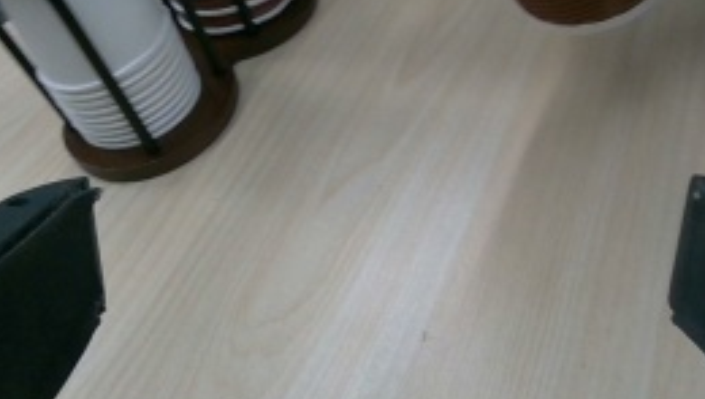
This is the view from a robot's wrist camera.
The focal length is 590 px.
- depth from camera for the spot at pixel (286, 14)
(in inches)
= 14.4
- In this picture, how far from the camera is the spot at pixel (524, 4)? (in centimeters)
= 22.1
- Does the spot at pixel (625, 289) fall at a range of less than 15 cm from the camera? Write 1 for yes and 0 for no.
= 0
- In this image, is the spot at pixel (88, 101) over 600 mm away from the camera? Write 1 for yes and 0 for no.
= 0
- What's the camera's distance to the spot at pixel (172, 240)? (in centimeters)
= 29.0
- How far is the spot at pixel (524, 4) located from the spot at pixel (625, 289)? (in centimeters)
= 11.7
